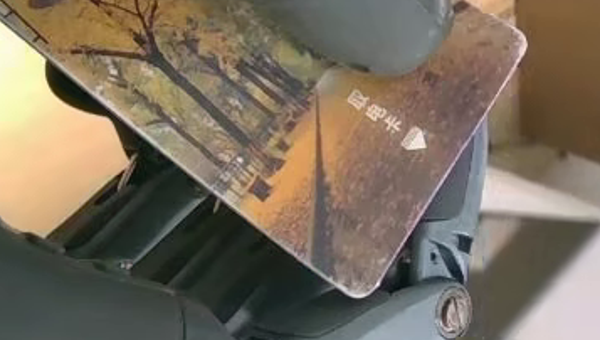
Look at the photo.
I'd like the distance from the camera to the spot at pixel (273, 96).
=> 0.119 m.
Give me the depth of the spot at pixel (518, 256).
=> 0.418 m.
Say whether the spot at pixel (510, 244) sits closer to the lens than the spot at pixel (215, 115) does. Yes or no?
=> No.
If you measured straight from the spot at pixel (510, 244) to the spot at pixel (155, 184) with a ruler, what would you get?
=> 0.341 m.
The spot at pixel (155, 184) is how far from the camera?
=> 0.134 m.
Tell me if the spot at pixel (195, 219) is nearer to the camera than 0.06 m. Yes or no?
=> No.
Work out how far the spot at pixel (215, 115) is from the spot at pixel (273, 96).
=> 0.010 m.
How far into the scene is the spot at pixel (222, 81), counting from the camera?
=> 0.118 m.
